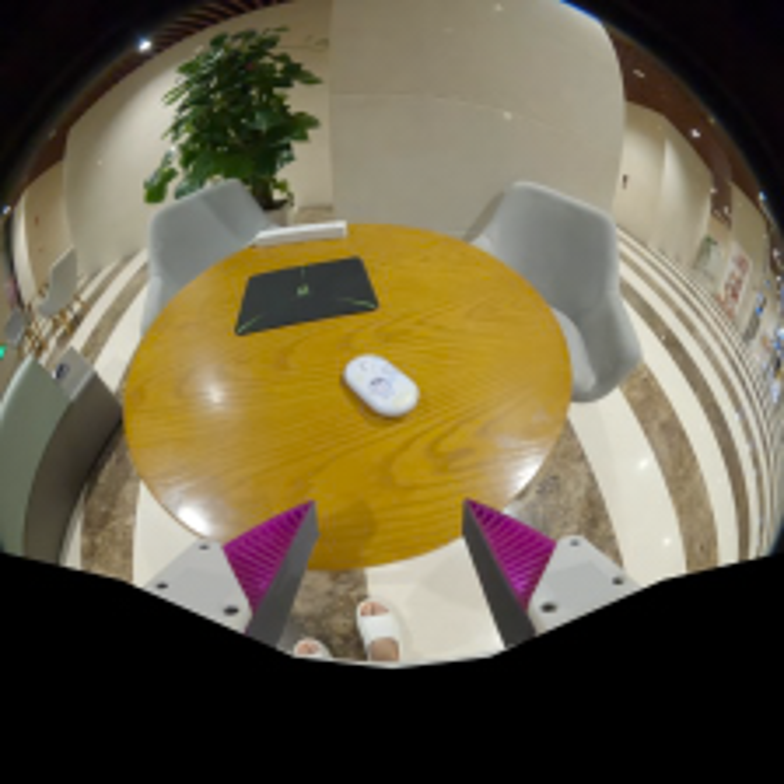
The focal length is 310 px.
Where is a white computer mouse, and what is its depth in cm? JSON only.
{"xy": [379, 386], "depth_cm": 36.3}
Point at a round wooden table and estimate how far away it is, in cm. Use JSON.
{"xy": [246, 421], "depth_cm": 35.4}
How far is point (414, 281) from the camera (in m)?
0.557
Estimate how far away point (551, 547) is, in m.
0.098
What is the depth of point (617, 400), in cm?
154.5
